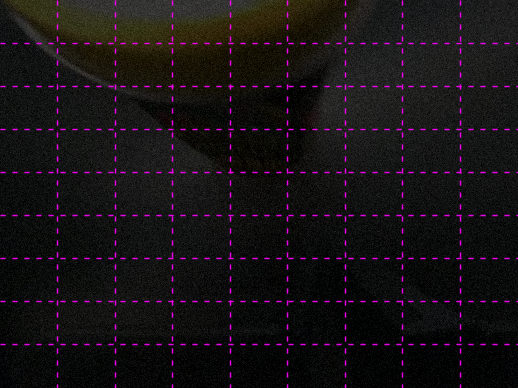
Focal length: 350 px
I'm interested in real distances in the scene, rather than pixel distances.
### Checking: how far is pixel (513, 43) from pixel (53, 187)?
Approximately 20.5 cm.

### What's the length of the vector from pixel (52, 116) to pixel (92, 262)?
Approximately 6.6 cm.

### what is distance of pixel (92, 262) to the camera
Approximately 15.2 cm.

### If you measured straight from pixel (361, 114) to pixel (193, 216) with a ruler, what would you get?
Approximately 8.2 cm.

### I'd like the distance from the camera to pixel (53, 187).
Approximately 15.6 cm.

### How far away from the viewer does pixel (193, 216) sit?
Approximately 14.9 cm.

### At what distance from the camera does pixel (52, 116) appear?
Approximately 15.8 cm.

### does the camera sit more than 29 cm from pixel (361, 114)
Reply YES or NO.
NO.

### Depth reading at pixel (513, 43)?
Approximately 13.8 cm.

